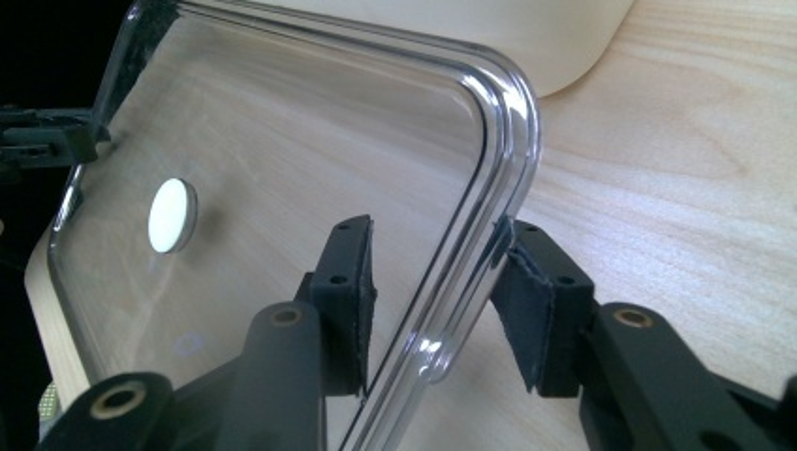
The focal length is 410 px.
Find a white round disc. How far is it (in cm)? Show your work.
Position in the image: (173, 211)
Edges: (165, 253), (179, 179)
Size in the image = sqrt((179 - 165)^2 + (253 - 179)^2) = 75 px
True size: about 3.6 cm
Distance = focal length * true size / size in the image = 410 * 3.6 / 75 = 19.7 cm
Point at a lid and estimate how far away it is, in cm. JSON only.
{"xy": [294, 121], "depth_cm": 19.8}
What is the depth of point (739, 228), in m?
0.098
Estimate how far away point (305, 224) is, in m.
0.173
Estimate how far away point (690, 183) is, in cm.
10.7
